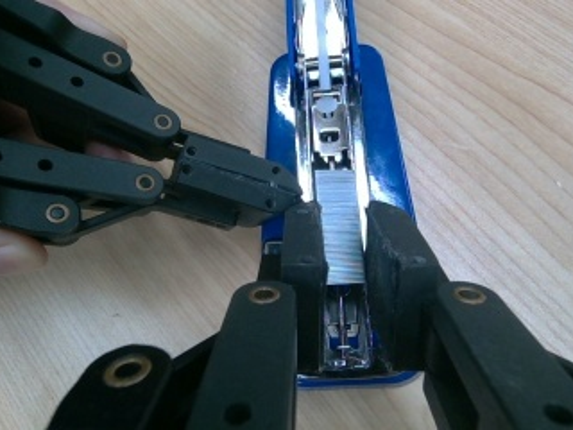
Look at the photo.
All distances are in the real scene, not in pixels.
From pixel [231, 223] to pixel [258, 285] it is 5.7 centimetres.
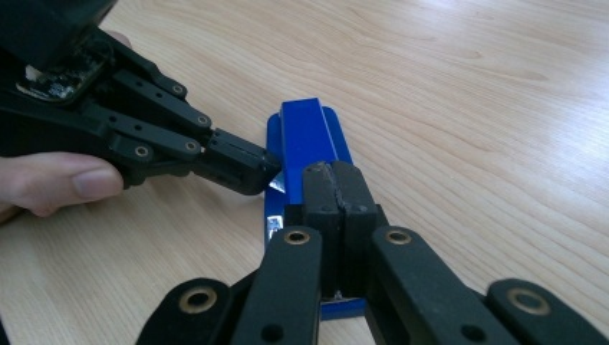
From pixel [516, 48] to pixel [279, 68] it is 20.0 centimetres.
